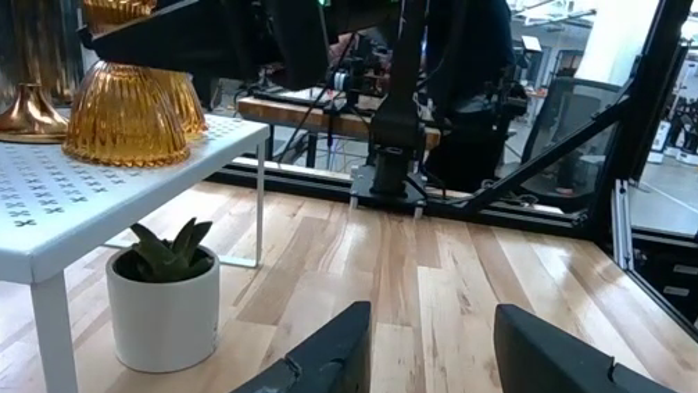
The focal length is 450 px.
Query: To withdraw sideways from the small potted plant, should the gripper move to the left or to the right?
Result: Right.
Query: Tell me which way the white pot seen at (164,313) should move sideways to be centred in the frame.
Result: Right.
